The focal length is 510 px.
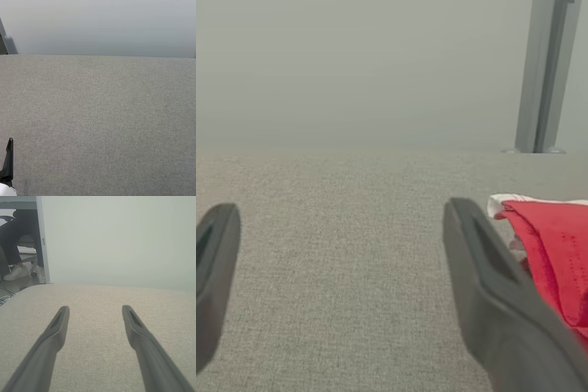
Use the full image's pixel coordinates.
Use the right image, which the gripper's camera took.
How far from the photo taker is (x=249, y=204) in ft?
1.376

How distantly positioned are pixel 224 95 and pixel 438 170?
50.7 centimetres

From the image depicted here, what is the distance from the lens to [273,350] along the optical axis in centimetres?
28.7

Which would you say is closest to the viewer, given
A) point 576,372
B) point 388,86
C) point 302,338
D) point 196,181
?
point 576,372

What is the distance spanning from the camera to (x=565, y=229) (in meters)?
0.275

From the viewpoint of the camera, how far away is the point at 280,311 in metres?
0.311

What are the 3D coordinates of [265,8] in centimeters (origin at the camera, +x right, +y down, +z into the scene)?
(-20.1, -29.7, 77.3)

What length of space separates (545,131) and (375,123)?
0.280 metres

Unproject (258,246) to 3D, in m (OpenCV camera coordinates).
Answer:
(-0.099, 0.037, 0.368)

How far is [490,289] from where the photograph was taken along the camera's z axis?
8.8cm

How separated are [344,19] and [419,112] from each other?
0.195 meters

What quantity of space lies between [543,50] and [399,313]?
2.012ft

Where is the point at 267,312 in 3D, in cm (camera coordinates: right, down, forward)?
(-7.8, 7.2, 31.1)

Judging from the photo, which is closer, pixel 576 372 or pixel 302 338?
pixel 576 372

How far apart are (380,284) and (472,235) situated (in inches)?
9.53

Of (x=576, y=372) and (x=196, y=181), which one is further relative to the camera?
(x=196, y=181)

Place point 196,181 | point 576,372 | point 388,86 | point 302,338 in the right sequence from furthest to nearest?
point 388,86 → point 196,181 → point 302,338 → point 576,372

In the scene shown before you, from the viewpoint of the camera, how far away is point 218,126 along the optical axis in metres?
0.872

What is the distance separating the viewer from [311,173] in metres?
0.475

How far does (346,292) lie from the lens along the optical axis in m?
0.328

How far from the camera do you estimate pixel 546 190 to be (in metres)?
0.458
